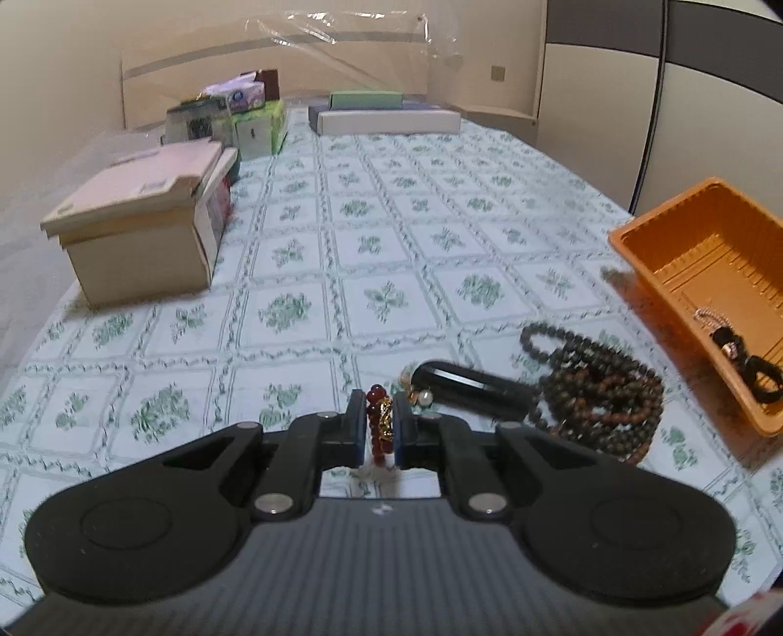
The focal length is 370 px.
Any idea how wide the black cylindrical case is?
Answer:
2.6 centimeters
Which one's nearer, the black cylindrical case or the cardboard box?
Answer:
the black cylindrical case
